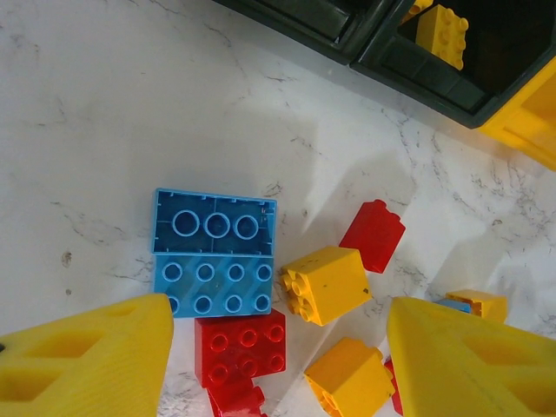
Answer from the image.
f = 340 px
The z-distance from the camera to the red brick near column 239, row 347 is 7 inches.
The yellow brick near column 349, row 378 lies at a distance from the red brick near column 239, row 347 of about 3 inches.
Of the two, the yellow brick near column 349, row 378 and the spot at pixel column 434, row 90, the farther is the spot at pixel column 434, row 90.
